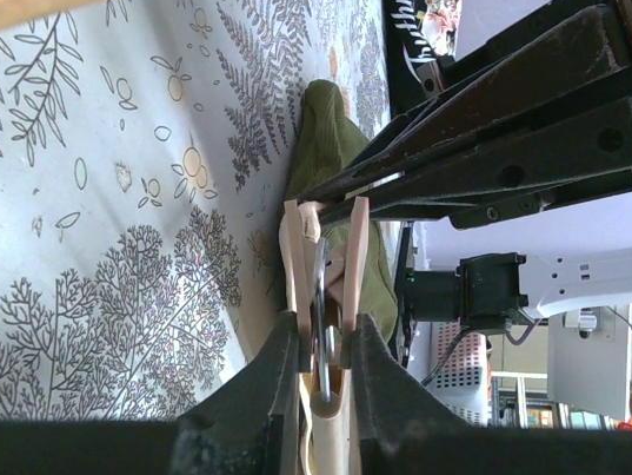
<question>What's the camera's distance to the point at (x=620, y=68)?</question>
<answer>15.3 centimeters</answer>
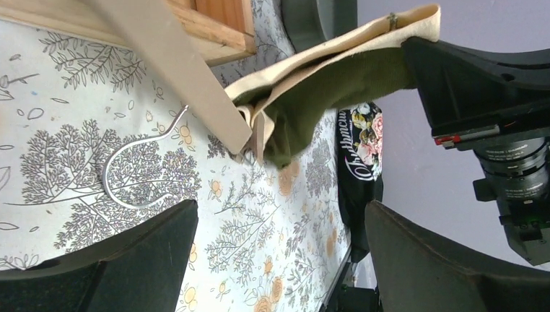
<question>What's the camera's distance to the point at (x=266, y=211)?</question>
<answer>37.1 centimeters</answer>
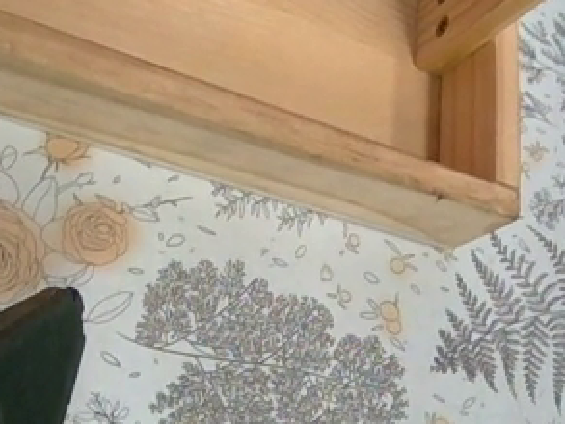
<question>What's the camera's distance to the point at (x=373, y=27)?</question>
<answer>43.8 centimeters</answer>
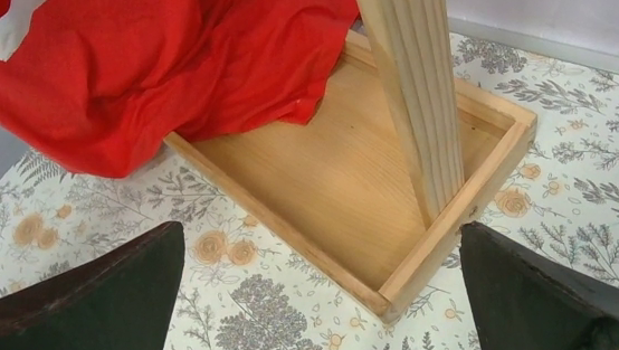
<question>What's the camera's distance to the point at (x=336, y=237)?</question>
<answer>49.7 centimeters</answer>
